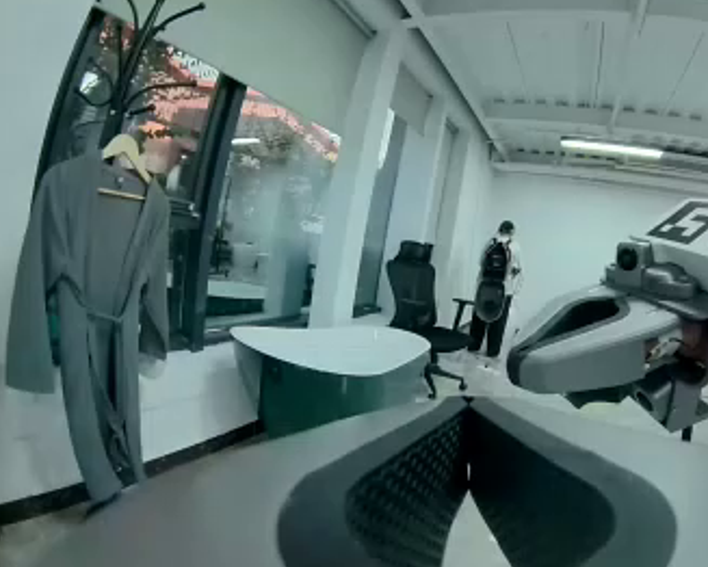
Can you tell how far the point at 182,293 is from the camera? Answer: ~1.66 m
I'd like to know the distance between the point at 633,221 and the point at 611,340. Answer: ~4.45 m
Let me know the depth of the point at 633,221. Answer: ~3.02 m
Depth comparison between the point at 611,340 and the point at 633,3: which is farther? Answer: The point at 633,3
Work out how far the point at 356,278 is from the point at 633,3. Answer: ~2.45 m
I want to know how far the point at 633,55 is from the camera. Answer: ~1.43 m
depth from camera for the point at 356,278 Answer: ~2.22 m
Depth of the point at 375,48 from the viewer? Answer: ~1.92 m
